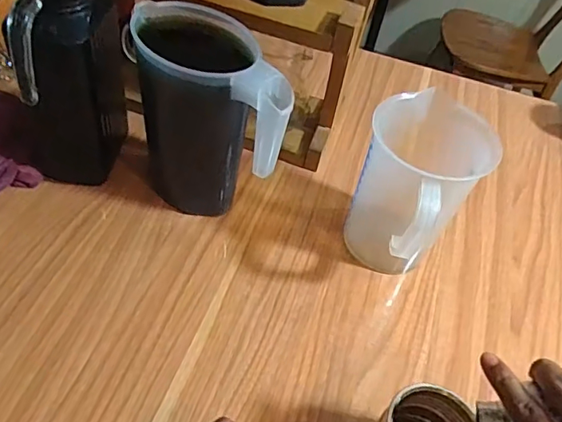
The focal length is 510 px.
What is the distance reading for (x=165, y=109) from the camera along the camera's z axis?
19.75 inches

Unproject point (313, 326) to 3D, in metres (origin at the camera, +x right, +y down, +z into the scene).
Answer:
(0.031, 0.117, 0.533)

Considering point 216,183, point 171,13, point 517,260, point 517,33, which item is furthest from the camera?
point 517,33

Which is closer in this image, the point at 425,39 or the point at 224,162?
the point at 224,162

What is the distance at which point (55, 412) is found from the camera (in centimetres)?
43.7

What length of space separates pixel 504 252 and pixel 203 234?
356mm

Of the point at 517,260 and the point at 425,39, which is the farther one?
the point at 425,39

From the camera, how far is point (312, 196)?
648mm

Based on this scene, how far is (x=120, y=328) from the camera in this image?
496 millimetres

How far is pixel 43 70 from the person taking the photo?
49.7 centimetres

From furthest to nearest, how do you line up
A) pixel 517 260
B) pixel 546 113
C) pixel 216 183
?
pixel 546 113 > pixel 517 260 > pixel 216 183

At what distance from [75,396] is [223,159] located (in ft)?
0.878

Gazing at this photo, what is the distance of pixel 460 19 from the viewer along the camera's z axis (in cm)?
230.5

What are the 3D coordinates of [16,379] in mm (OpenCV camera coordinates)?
(-240, 152, 449)

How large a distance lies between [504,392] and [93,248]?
411mm

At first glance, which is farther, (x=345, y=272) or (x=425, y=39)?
(x=425, y=39)

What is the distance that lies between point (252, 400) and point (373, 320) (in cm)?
15.3

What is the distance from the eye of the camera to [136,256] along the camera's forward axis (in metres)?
0.553

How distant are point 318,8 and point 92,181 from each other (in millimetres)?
330

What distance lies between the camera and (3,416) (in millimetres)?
428

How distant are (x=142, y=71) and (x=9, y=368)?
0.992ft

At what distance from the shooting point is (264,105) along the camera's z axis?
1.457 feet

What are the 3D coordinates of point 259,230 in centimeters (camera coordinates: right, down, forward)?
(-2.8, 2.2, 60.1)
